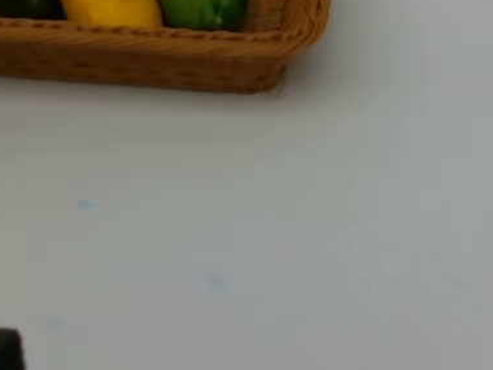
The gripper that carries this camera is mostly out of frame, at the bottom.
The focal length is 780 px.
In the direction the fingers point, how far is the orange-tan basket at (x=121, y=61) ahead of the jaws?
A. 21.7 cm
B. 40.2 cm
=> B. 40.2 cm
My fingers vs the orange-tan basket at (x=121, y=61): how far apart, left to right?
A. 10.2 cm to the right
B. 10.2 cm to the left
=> B. 10.2 cm to the left
